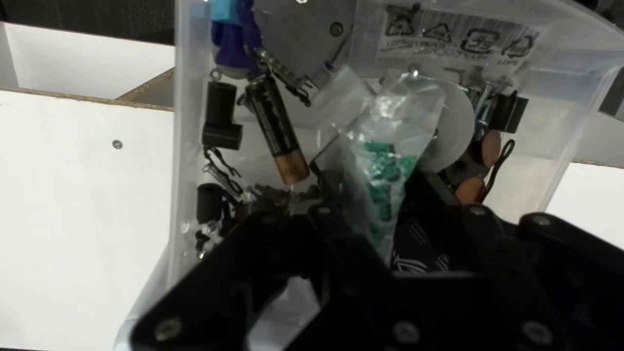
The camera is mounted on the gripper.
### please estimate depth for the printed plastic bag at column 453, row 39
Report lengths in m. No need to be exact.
0.14 m

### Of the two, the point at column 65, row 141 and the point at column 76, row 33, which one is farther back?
the point at column 76, row 33

